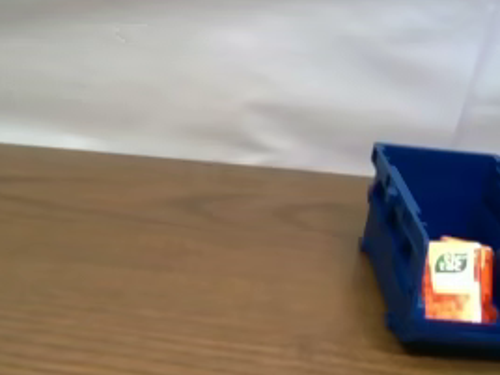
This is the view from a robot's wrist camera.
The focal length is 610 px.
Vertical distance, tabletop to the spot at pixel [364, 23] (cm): 14.9
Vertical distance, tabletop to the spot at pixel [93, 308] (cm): 0.0
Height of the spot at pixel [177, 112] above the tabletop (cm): 5.4
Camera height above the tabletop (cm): 24.4
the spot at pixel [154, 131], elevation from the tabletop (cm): 3.3
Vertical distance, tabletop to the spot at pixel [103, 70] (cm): 8.7
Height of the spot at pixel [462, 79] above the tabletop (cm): 11.0
